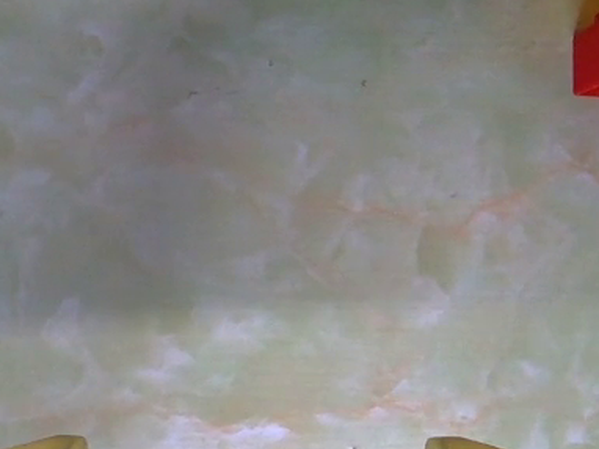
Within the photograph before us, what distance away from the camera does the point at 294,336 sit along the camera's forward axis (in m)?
0.179

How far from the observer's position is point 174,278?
0.573 ft

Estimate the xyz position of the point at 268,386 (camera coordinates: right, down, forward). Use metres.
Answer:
(-0.009, 0.047, 0.177)

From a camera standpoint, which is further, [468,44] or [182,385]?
[468,44]

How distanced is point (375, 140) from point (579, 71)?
0.067 metres

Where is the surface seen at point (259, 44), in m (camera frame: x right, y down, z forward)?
(-0.012, -0.053, 0.184)

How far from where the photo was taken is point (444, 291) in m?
0.188

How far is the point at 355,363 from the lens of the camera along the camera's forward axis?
18.2 centimetres

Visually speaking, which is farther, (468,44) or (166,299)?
(468,44)

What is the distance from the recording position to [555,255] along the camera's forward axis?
19.5 centimetres

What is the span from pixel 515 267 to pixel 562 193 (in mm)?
28

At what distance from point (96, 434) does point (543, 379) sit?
13.3 cm

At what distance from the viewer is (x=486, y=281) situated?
191mm

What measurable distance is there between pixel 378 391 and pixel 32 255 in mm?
108

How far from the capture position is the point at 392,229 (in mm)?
187

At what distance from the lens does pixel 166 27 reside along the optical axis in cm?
17.9

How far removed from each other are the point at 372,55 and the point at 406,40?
12 millimetres

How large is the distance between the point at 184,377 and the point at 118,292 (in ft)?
0.100

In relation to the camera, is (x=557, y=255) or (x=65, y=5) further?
(x=557, y=255)

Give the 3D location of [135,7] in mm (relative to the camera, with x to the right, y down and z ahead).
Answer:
(-48, -64, 178)

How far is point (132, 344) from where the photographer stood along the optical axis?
0.171m
